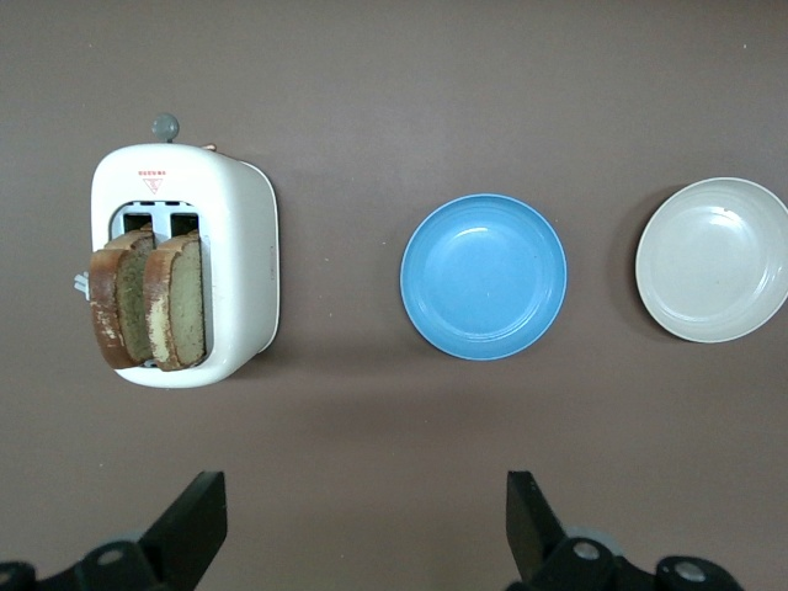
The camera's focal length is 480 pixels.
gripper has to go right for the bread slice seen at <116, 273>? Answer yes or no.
no
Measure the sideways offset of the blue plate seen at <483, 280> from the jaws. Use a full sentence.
Lining my fingers up with the blue plate takes a sideways move of 4.5in right.
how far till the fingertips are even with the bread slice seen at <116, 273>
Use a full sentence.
The axial distance from the jaws to the bread slice seen at <116, 273> is 7.9in.
